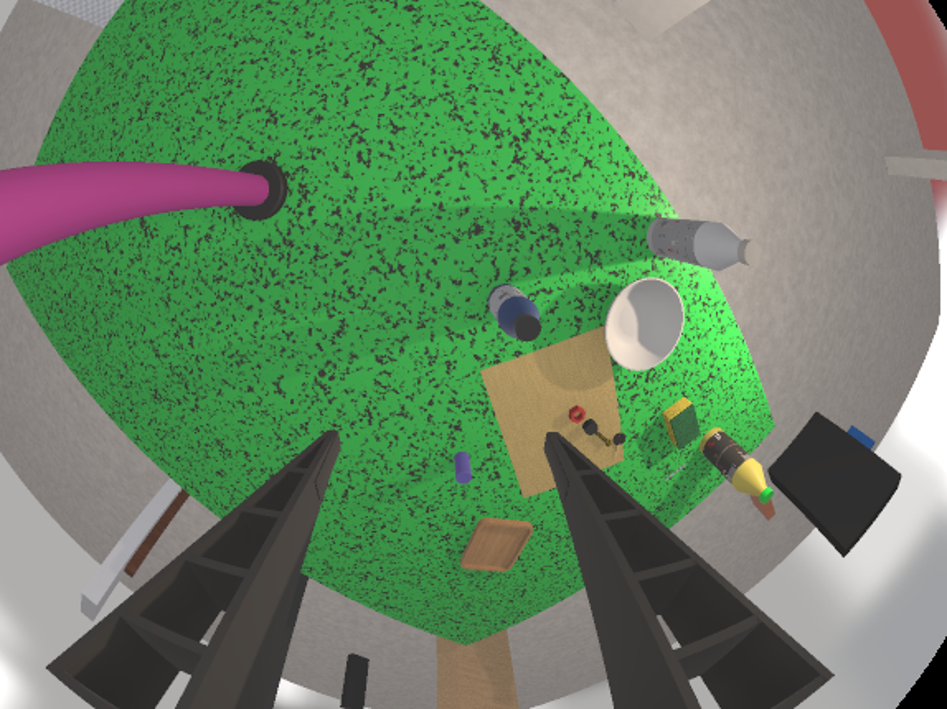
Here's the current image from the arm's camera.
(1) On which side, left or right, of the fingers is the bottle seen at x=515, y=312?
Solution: Going by the photo, right.
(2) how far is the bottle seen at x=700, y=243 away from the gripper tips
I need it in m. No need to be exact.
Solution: About 0.44 m.
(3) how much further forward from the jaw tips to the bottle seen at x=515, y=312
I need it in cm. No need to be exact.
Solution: About 29 cm along the axis.
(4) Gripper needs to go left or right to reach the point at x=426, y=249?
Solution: Left.
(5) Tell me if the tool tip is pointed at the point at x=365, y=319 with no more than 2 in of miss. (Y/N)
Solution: N
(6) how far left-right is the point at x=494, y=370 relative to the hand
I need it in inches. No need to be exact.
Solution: My estimate is 3 in to the right.
